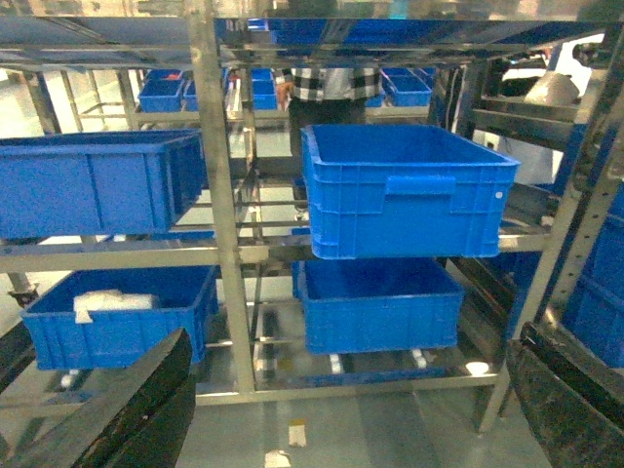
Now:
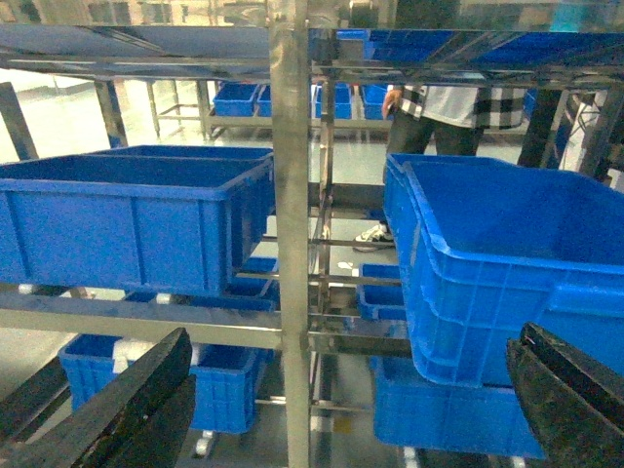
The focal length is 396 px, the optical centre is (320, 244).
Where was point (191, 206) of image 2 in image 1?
[137, 158]
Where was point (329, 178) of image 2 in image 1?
[254, 154]
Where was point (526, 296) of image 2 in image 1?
[373, 188]
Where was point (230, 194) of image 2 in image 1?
[168, 149]
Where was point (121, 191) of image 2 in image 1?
[76, 150]
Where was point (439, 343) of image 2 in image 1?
[325, 230]
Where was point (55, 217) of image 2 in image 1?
[19, 176]
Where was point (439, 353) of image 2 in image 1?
[325, 237]
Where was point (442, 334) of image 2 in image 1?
[325, 223]
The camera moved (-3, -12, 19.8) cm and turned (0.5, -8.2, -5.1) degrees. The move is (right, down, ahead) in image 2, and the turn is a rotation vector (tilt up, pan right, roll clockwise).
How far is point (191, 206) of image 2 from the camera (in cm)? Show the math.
Match in image 1: (137, 158)
Lens distortion: small
Corrected for the turn = (137, 158) rotated by (-0.5, 8.2, 5.1) degrees = (210, 153)
Shift in y = 153 - 206 = -53 px
Pixels from centre = 153 - 244 = -91 px
Depth = (focal length × move down - pixels from centre × move ahead) / shift = (396 × (-12) - (-91) × 19.8) / (-53) = (-4752 - (-1801.8)) / (-53) = -2950.2 / (-53) = 55.7 cm
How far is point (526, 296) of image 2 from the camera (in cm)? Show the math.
Match in image 1: (373, 188)
Lens distortion: small
Corrected for the turn = (373, 188) rotated by (-0.5, 8.2, 5.1) degrees = (437, 197)
Shift in y = 197 - 296 = -99 px
Pixels from centre = 197 - 244 = -47 px
Depth = (focal length × move down - pixels from centre × move ahead) / shift = (396 × (-12) - (-47) × 19.8) / (-99) = (-4752 - (-930.6)) / (-99) = -3821.4 / (-99) = 38.6 cm
